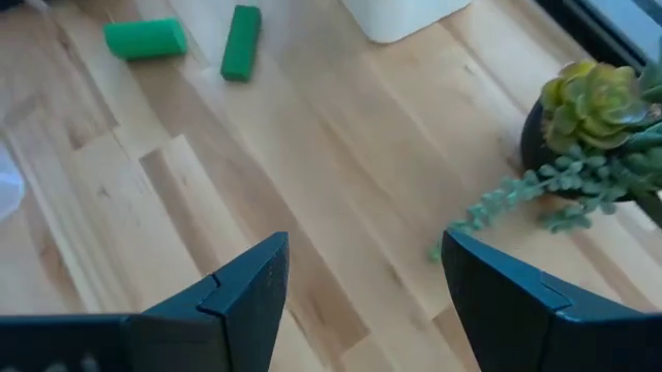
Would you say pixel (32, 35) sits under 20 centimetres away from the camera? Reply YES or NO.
NO
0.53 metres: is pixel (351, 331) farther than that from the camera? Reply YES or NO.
NO
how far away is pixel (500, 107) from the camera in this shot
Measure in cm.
31.2
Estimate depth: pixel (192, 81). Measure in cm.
31.7
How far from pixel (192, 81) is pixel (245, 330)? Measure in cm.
30.3
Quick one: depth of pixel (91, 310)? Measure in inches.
10.3
